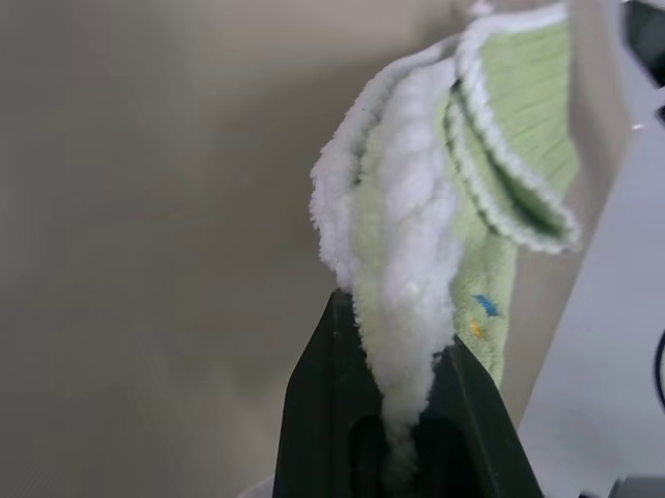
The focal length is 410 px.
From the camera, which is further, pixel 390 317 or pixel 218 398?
pixel 218 398

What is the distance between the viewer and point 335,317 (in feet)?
0.220

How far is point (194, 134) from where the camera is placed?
120mm

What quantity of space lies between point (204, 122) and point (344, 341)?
88mm

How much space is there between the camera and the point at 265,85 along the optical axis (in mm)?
139

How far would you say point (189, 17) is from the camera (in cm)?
12.3

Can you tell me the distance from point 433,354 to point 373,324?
1.0 cm

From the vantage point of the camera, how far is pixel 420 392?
61 millimetres

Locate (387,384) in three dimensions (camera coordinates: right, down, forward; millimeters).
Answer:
(8, 20, 62)

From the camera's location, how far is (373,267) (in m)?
0.066

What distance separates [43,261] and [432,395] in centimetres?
9.0

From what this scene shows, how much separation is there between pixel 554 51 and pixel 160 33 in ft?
0.679

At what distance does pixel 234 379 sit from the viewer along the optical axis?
0.392ft

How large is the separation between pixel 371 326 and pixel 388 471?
2.1 centimetres

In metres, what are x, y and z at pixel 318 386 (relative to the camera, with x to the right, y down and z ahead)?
(-0.002, 0.020, 0.061)

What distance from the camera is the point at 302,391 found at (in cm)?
6.1

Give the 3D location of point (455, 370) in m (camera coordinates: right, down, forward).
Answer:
(0.019, 0.018, 0.062)

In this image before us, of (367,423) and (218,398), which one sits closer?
(367,423)

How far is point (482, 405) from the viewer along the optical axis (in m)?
0.060

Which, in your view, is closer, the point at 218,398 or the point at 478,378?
the point at 478,378
